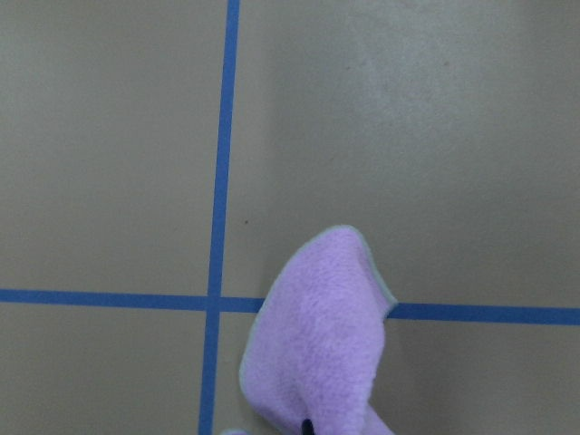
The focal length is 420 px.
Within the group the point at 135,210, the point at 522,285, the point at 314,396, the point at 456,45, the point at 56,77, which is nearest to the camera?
the point at 314,396

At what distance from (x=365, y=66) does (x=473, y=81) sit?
7.2 centimetres

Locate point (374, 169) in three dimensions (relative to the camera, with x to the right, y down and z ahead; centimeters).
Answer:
(5.6, -3.1, 28.2)

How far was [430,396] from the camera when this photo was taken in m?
0.254

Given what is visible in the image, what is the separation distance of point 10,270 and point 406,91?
0.326 meters

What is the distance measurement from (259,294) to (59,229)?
0.167m

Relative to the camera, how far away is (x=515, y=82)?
272 millimetres

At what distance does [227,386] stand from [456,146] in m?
0.219

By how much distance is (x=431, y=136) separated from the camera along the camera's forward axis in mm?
278

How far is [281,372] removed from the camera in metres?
0.237

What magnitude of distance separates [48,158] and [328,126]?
224mm

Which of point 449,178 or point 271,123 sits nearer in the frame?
point 449,178

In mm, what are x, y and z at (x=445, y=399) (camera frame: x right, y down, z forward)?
(93, 110, 252)

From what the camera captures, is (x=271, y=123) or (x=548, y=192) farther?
(x=271, y=123)

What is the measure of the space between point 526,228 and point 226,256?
194 mm

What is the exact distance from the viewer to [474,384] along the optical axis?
0.250 meters

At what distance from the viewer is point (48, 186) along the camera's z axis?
0.330 meters

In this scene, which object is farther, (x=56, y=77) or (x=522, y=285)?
(x=56, y=77)

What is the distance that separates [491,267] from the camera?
0.847ft

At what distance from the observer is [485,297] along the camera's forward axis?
0.841 feet

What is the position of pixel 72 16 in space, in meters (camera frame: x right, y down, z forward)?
(-0.183, -0.168, 0.351)

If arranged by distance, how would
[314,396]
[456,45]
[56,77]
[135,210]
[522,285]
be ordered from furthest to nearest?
1. [56,77]
2. [135,210]
3. [456,45]
4. [522,285]
5. [314,396]

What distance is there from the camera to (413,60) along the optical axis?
0.288 m
